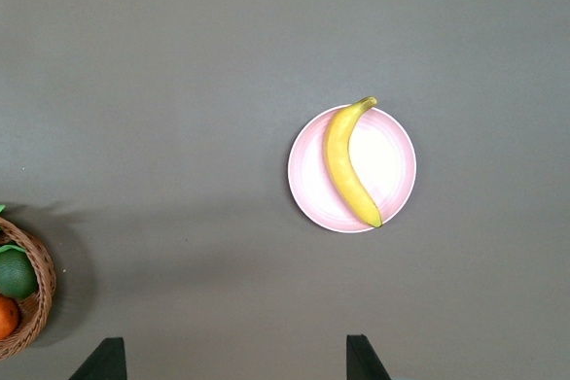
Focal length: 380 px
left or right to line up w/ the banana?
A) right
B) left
A)
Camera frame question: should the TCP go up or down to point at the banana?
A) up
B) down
A)
